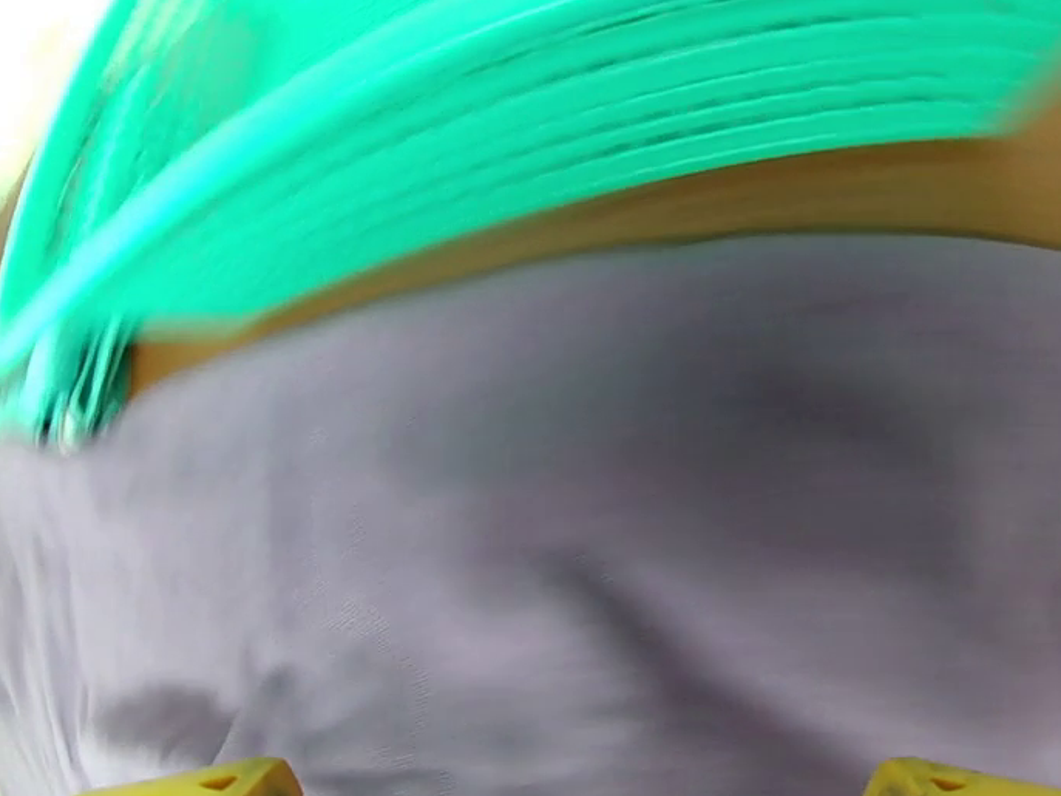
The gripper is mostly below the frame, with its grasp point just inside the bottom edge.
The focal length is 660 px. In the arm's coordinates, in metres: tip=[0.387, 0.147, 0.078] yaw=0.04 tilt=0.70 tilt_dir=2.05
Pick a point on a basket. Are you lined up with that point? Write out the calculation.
Basket: pixel (459, 108)
Going straight down, the gripper lands at: (705, 703)
Gap right in the picture ≈ -0.022 m
Gap up in the picture ≈ 0.113 m
Picture right, in the arm's axes = (cos(yaw), sin(yaw)) = (cos(0.04), sin(0.04)) = (0.999, 0.040)
Picture up, in the arm's axes = (-sin(yaw), cos(yaw)) = (-0.040, 0.999)
Move = gap right × picture right + gap up × picture up = -0.022 × (0.999, 0.040) + 0.113 × (-0.040, 0.999) = (-0.026, 0.112) m
Goal = tip + move = (0.387, 0.147) + (-0.026, 0.112) = (0.361, 0.259) m
Distance to move = √((-0.026)² + 0.112²) = 0.115 m
Lined up (within 0.02 m)? 0.115 ≥ 0.02, so no
